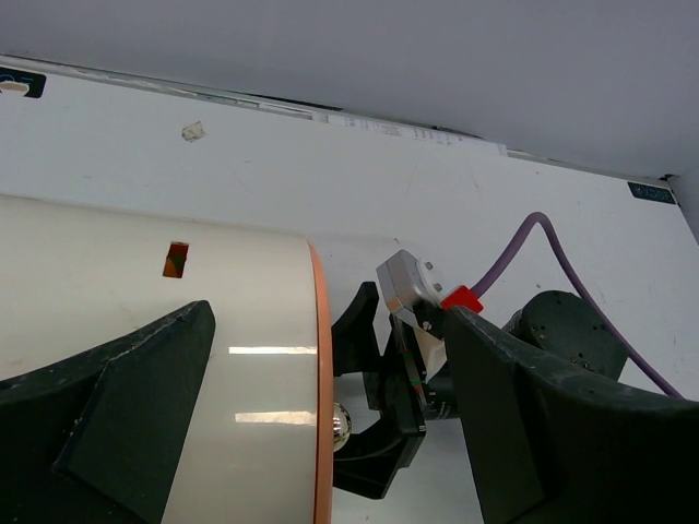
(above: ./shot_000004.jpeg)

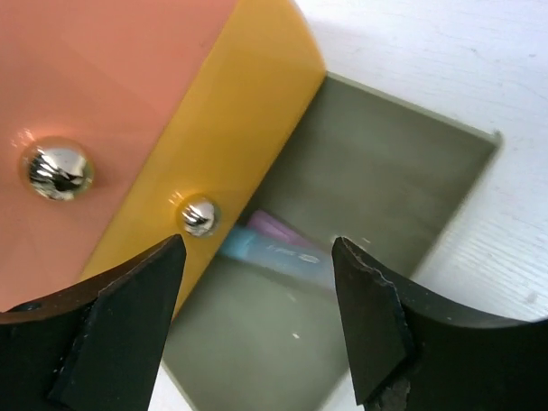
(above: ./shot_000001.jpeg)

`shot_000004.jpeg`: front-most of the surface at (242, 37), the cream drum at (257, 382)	cream drum at (257, 382)
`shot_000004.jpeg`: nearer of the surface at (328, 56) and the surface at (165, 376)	surface at (165, 376)
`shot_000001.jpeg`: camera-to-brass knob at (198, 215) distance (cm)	17.4
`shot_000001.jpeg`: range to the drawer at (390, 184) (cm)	20.4
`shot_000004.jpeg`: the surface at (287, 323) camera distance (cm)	15.8
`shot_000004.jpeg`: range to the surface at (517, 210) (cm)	61.2
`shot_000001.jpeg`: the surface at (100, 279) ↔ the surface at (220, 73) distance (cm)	10.0
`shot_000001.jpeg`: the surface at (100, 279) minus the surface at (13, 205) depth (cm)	-2.4
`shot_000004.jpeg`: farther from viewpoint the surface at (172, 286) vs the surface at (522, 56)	surface at (522, 56)
